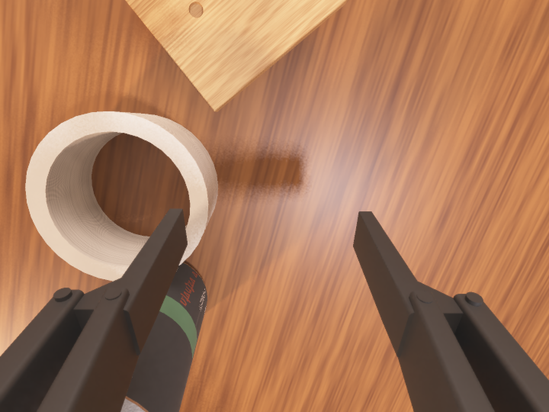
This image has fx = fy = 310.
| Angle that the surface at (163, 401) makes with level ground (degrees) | 90 |
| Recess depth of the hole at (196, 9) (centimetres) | 0.4 |
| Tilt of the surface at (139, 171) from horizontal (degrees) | 0 |
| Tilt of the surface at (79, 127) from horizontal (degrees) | 0 |
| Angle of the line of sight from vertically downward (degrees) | 16 |
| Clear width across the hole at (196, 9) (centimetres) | 0.8 |
